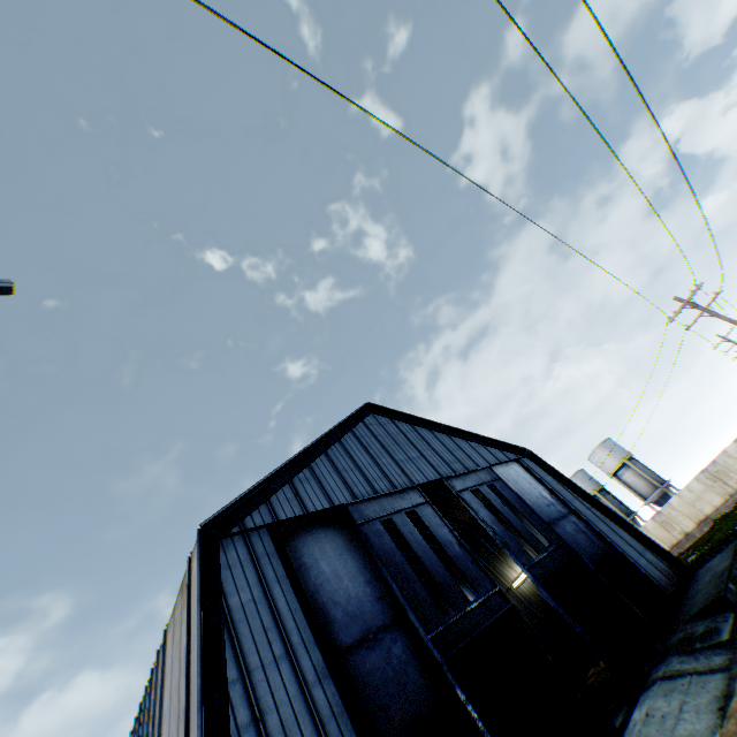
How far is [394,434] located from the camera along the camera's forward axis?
2194cm

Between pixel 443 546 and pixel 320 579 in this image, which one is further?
pixel 443 546

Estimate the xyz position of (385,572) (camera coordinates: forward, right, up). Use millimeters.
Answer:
(13352, 605, -7406)

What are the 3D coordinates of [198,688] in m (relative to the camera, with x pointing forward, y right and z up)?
(8.45, -3.89, -7.32)

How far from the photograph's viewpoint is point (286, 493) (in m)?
14.8

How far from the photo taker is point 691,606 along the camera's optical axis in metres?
17.0

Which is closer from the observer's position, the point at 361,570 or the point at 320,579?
the point at 320,579

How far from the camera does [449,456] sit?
73.6ft

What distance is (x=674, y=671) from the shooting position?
13.0m

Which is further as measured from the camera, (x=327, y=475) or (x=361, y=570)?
(x=327, y=475)

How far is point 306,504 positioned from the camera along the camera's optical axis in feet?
48.3

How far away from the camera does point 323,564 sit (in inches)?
526

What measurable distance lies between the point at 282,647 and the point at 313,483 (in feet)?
20.9

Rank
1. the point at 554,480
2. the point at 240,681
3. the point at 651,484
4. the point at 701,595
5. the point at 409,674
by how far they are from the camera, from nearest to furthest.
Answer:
the point at 240,681
the point at 409,674
the point at 701,595
the point at 554,480
the point at 651,484

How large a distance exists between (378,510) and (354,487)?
153cm

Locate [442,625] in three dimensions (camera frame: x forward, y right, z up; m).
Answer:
(12.45, 2.51, -8.69)

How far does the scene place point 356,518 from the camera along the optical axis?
590 inches

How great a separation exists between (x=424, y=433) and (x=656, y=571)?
15112mm

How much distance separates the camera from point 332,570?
43.7 ft

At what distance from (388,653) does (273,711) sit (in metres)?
4.08

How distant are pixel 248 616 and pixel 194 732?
2465 millimetres

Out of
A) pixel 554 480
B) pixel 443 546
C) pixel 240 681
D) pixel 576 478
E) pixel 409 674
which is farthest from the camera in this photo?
pixel 576 478

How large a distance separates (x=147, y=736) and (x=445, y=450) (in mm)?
17879
